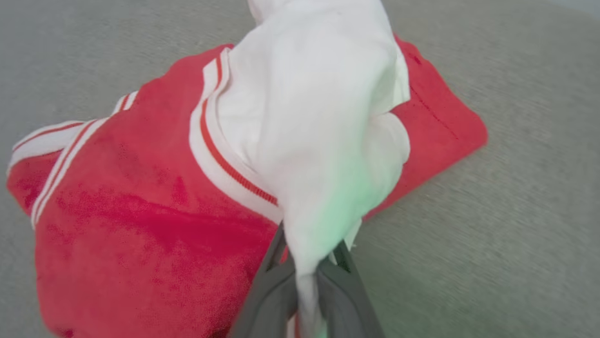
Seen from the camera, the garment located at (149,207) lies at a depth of 0.12 metres.
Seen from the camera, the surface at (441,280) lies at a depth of 0.15 metres.
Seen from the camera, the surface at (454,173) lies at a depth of 0.17 metres.
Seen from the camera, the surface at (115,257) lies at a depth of 0.11 metres.
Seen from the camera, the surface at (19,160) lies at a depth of 0.16 metres.
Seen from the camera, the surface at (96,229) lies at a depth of 0.12 metres.
